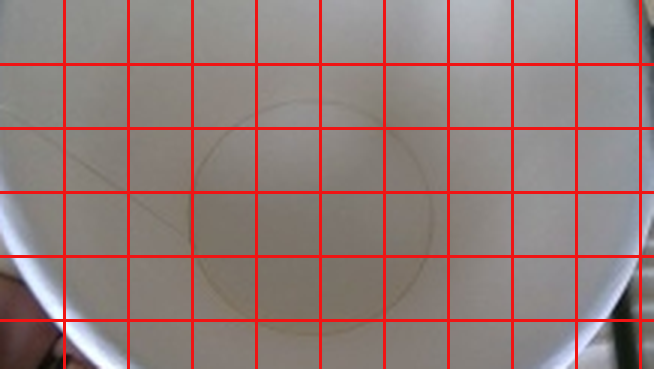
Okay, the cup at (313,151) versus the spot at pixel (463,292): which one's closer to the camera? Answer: the spot at pixel (463,292)
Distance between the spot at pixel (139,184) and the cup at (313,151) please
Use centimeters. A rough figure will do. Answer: 3 cm
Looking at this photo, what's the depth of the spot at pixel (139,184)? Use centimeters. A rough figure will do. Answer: 10 cm
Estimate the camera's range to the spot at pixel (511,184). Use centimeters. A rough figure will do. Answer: 10 cm
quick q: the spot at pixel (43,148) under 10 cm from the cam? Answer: yes
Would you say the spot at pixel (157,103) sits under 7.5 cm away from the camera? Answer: no
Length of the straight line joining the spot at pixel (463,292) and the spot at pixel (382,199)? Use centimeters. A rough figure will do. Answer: 3 cm
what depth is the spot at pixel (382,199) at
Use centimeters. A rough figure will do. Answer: 12 cm
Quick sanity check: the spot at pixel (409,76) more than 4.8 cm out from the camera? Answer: yes
